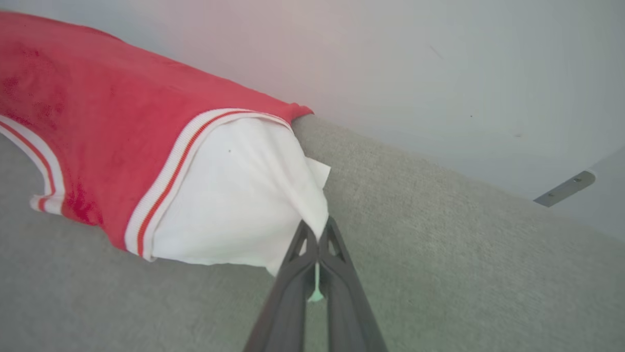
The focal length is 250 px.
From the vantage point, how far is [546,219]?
234 millimetres

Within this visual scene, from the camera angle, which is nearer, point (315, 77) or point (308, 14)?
point (308, 14)

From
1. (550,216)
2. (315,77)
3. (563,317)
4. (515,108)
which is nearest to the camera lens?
(563,317)

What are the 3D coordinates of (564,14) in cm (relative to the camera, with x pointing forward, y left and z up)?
(22.1, -23.0, 14.8)

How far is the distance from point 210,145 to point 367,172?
0.135 m

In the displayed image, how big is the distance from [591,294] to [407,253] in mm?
162

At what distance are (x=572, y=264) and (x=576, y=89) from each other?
189mm

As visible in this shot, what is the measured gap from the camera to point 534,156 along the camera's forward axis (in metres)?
0.349

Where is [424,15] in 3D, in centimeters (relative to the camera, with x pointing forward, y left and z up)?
(26.7, -11.9, 16.9)

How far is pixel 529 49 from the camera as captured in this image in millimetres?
254

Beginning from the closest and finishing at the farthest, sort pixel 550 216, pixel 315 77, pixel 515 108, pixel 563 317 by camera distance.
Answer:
pixel 563 317
pixel 550 216
pixel 515 108
pixel 315 77

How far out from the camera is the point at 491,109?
12.63 inches

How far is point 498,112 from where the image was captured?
0.321 meters

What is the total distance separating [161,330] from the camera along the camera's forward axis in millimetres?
145

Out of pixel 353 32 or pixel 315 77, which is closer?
pixel 353 32

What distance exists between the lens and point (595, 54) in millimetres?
234

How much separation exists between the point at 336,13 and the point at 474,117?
0.735 feet

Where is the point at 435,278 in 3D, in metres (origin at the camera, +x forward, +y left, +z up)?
(0.184, -0.090, -0.075)

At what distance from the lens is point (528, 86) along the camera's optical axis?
28.3 centimetres

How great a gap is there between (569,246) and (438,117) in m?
0.208

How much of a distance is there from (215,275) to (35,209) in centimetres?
13.9

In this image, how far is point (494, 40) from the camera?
26.0cm

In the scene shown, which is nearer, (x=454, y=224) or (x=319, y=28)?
(x=454, y=224)
